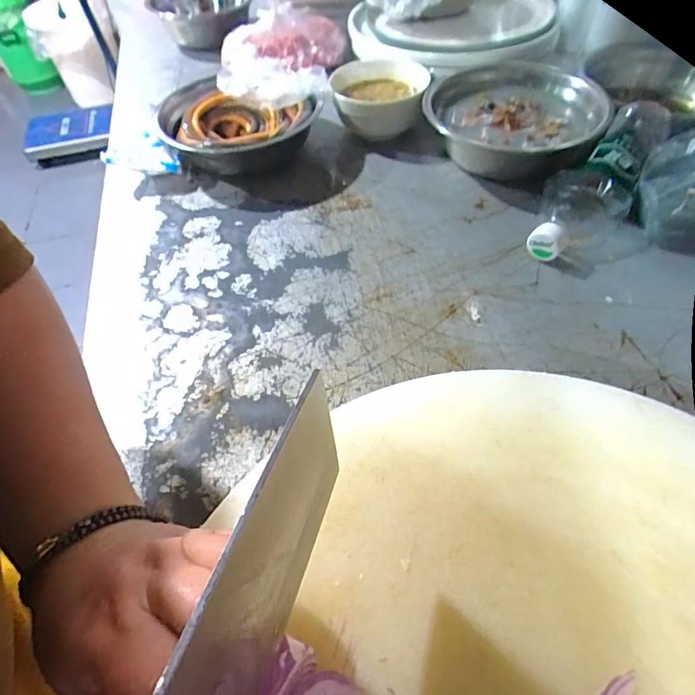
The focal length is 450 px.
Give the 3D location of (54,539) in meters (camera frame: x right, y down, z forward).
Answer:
(-0.135, 0.088, 0.205)

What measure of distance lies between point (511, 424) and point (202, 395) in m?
0.241

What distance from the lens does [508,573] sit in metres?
0.240

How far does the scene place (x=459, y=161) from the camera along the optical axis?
547 millimetres

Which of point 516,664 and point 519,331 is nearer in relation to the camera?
point 516,664

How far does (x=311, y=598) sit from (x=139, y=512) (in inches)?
3.99

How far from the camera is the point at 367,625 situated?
229mm

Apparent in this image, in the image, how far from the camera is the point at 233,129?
1.876 feet

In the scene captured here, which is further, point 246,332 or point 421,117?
point 421,117

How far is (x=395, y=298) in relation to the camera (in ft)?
1.381

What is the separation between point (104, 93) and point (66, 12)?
0.364 m

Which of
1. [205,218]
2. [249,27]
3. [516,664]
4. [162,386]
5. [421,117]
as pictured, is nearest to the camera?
[516,664]

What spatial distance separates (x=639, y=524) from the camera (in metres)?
0.252

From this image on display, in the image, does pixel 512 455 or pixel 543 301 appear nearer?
pixel 512 455

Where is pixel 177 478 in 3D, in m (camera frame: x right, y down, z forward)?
(-0.125, 0.097, 0.328)

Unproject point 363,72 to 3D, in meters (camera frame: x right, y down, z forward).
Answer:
(0.022, -0.376, 0.611)

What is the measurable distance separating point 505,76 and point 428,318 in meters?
0.389

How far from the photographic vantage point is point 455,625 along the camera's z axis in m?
0.227

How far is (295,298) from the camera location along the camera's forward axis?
16.83 inches

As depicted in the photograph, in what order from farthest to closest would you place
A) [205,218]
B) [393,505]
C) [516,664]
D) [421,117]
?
1. [421,117]
2. [205,218]
3. [393,505]
4. [516,664]

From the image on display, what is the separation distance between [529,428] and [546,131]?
0.389 metres

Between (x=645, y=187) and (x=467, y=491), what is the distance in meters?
0.373

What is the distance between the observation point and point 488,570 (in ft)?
0.790
